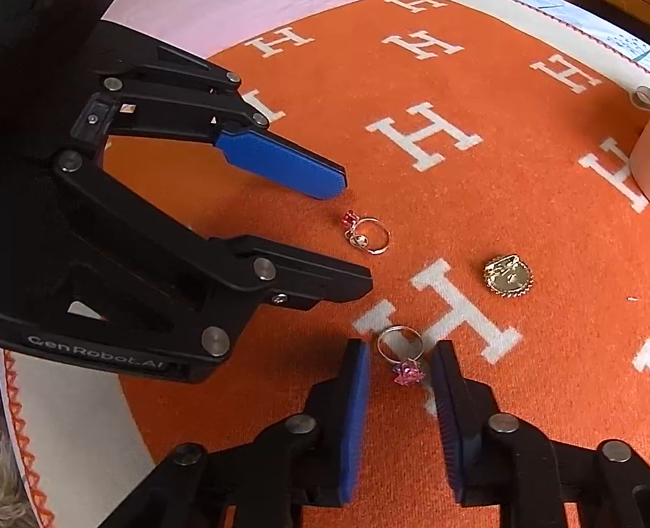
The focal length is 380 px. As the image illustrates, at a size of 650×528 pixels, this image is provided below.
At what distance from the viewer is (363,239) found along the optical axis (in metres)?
0.154

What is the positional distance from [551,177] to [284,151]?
0.130 metres

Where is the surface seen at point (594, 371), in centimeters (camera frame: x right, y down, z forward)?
(9.8, 4.1, 10.8)

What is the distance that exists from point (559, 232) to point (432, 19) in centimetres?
24.3

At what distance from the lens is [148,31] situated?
2.303ft

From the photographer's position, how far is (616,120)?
0.179 meters

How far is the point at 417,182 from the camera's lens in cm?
16.7

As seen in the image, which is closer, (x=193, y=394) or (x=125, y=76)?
(x=125, y=76)

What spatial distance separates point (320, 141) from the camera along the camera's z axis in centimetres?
19.2

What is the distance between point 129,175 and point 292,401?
17.1 centimetres

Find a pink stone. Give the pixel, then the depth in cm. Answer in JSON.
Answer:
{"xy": [403, 354], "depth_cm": 12.7}

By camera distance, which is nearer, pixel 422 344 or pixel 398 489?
pixel 398 489

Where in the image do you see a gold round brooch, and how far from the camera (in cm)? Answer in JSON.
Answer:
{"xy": [508, 277], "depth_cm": 13.2}

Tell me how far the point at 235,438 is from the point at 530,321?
117 mm

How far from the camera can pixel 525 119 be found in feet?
0.606

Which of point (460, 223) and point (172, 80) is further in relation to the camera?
point (460, 223)

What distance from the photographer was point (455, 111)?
7.60 inches

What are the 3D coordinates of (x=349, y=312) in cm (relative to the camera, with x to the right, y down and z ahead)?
(0.9, 1.8, 13.8)

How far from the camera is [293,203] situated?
17.1 centimetres
